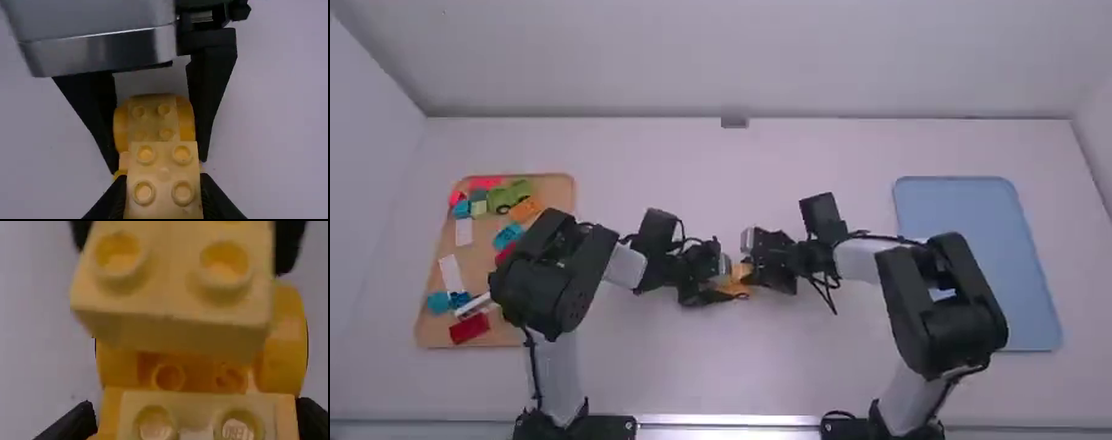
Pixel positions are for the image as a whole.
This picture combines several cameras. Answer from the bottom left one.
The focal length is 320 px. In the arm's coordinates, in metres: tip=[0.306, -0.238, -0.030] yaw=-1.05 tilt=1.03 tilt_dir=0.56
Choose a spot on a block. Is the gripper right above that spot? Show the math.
Block: pixel (172, 274)
Going straight down, the gripper lands at: (195, 417)
Error right in the picture ~ -0.001 m
Error up in the picture ~ 0.009 m
Picture right, in the arm's axes = (cos(yaw), sin(yaw)) = (cos(-1.05), sin(-1.05)) = (0.498, -0.867)
Picture up, in the arm's axes = (-sin(yaw), cos(yaw)) = (0.867, 0.498)
Move = error right * picture right + error up * picture up = -0.001 * (0.498, -0.867) + 0.009 * (0.867, 0.498) = (0.007, 0.005) m
New position = tip + move = (0.306, -0.238) + (0.007, 0.005) = (0.313, -0.233) m
Length of the move = sqrt(0.007**2 + 0.005**2) = 0.009 m
Lined up (within 0.02 m)? 0.009 < 0.02, so yes
